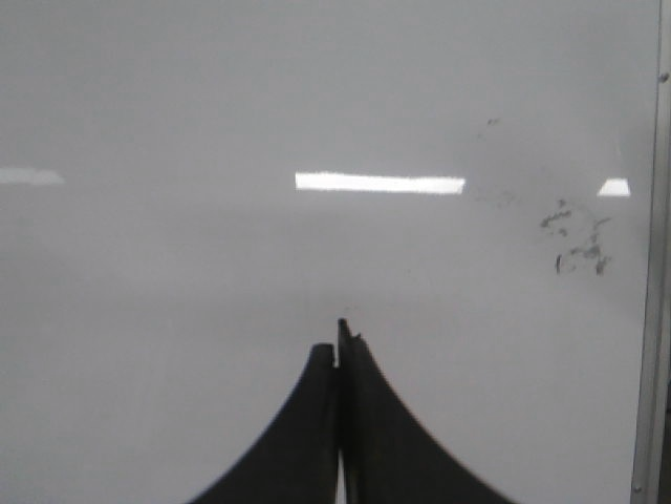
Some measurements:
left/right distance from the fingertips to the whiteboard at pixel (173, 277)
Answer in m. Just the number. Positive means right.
-0.124
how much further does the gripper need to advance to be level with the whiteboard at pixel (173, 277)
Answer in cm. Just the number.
25.5
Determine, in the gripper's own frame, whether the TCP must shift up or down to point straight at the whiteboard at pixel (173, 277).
down
